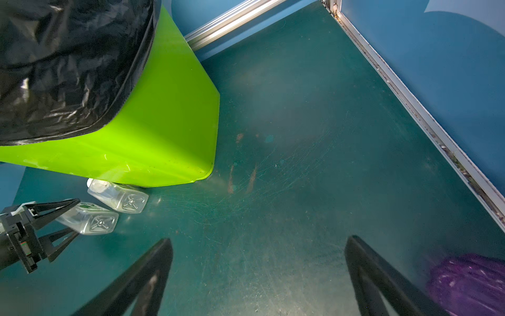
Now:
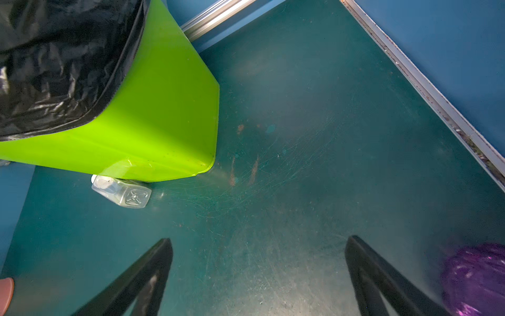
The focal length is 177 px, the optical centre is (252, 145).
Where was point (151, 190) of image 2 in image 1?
[148, 196]
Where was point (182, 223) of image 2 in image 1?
[179, 229]
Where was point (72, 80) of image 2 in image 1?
[86, 91]
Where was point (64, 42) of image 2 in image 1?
[81, 54]
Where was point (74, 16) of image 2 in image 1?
[91, 31]
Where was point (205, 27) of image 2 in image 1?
[208, 38]
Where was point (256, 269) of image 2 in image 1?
[252, 277]
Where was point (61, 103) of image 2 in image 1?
[75, 111]
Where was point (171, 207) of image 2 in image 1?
[168, 213]
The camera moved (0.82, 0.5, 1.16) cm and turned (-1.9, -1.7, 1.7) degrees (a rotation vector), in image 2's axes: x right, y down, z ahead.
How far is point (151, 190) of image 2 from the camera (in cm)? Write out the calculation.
Match in image 1: (148, 196)
Lens distortion: small
Without the rotation = (148, 196) rotated by (1.9, 1.7, -1.7) degrees = (157, 192)
Disparity in x = 157 - 151 = 6 px, too small to triangulate
Estimated depth: about 41.5 cm
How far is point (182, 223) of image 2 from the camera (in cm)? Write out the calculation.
Match in image 1: (179, 229)
Lens distortion: small, but non-square pixels can throw off triangulation
Estimated depth: about 35.4 cm
